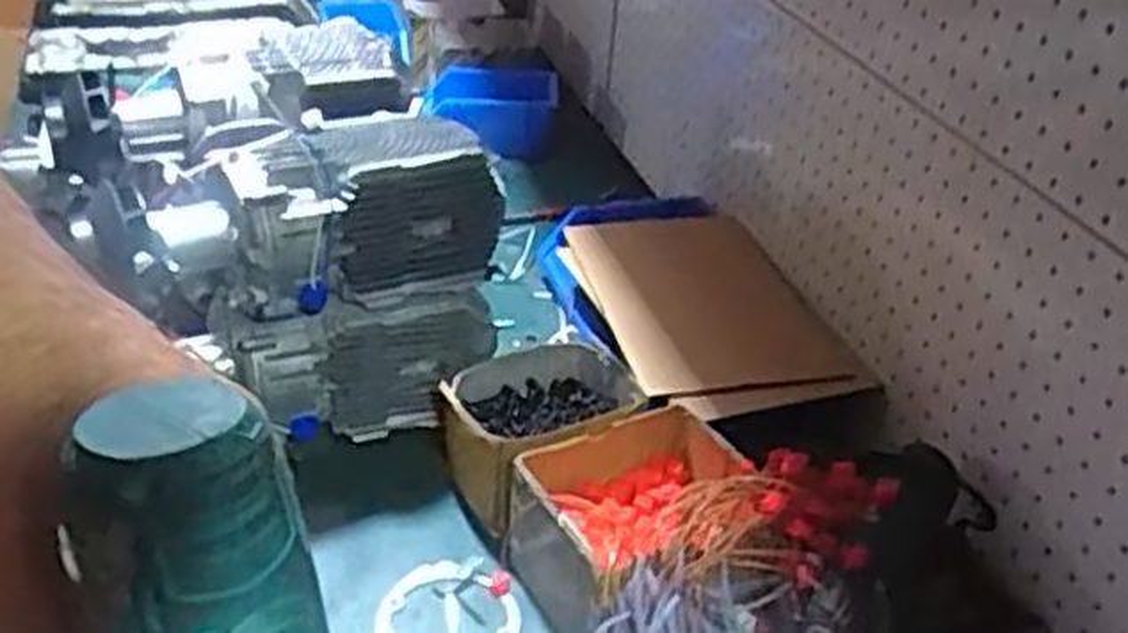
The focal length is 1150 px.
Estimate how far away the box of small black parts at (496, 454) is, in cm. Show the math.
Opposite edges: (461, 498), (615, 360)
Actual size ≈ 16.8 cm
Apparent size = sqrt((615 - 461)^2 + (498 - 360)^2) = 207 px
Depth = focal length * actual size / apparent size = 1150 * 16.8 / 207 = 93.3 cm
